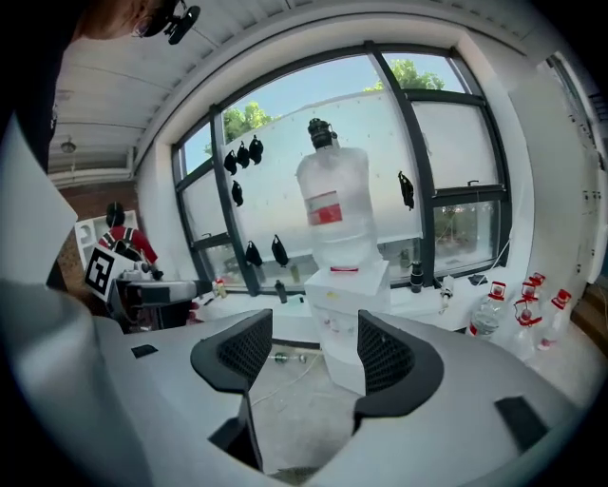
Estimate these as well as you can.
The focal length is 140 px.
Q1. Depth check: which is nearer the camera, the dispenser located at column 344, row 315 or the spot at column 218, row 193?
A1. It's the dispenser located at column 344, row 315.

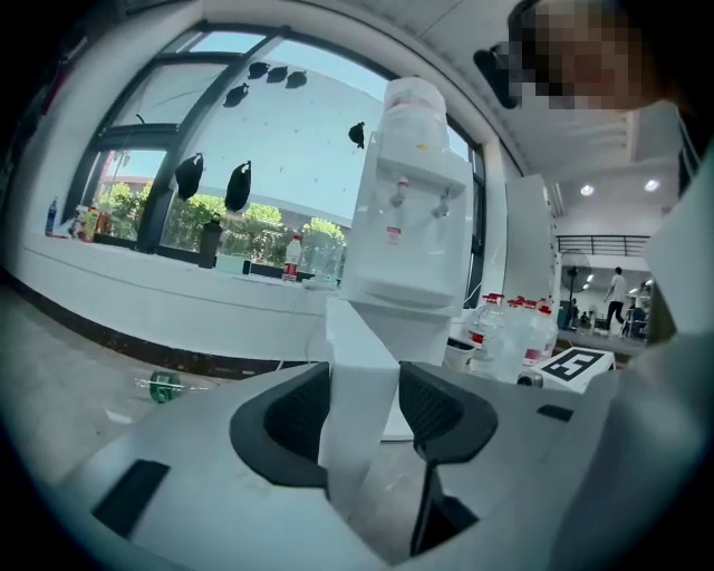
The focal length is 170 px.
Q2. Depth check: which is nearer the camera, the spot at column 319, row 196 or the door panel located at column 359, row 368?
A2. It's the door panel located at column 359, row 368.

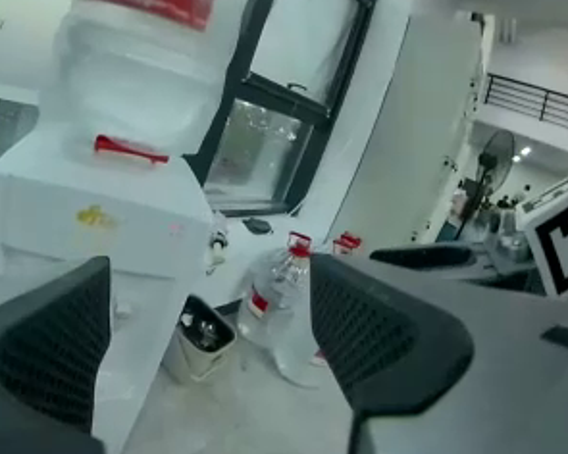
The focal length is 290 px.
Q3. Depth check: which is nearer the camera, the dispenser located at column 97, row 229 or the spot at column 322, row 39?
A3. It's the dispenser located at column 97, row 229.

